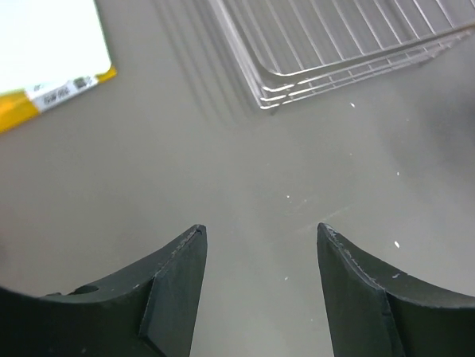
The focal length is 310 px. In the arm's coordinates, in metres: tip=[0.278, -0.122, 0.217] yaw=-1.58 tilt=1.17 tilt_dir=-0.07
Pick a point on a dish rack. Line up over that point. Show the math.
Dish rack: pixel (297, 49)
Going straight down, the gripper lands at: (237, 262)
Offset right in the image ≈ 0.073 m
Offset up in the image ≈ 0.279 m
Image right, in the arm's axes = (cos(yaw), sin(yaw)) = (cos(-1.58), sin(-1.58)) = (-0.009, -1.000)
Image up, in the arm's axes = (-sin(yaw), cos(yaw)) = (1.000, -0.009)
Move = offset right × image right + offset up × image up = 0.073 × (-0.009, -1.000) + 0.279 × (1.000, -0.009) = (0.278, -0.076) m
New position = tip + move = (0.278, -0.122) + (0.278, -0.076) = (0.556, -0.198) m
Length of the move = √(0.278² + (-0.076)²) = 0.288 m
Lined up before moving (within 0.02 m)? 0.288 ≥ 0.02, so no
